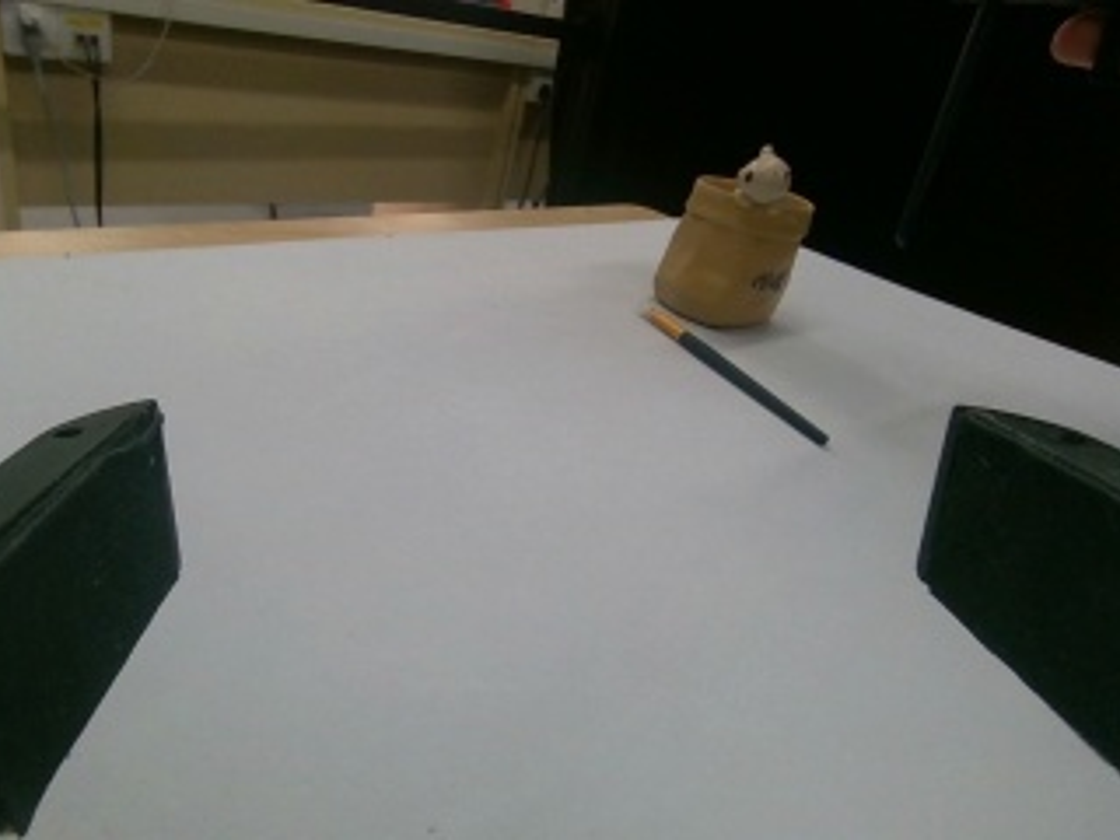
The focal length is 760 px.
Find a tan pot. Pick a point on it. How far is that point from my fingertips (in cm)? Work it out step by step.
Where the fingertips would meet: at (537, 463), depth: about 11.2 cm
Tan pot: at (733, 250), depth: about 44.1 cm
Forward = object depth - fingertip depth = 44.1 - 11.2 = 32.9 cm
Right of the fingertips: about 14.6 cm
Down from the fingertips: about -10.5 cm
Straight-line distance = sqrt(forward^2 + right^2 + down^2) = sqrt(32.9^2 + 14.6^2 + (-10.5)^2) = 37.5 cm
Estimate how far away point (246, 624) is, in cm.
20.4
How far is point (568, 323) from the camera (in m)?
0.43
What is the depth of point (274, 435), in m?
0.28
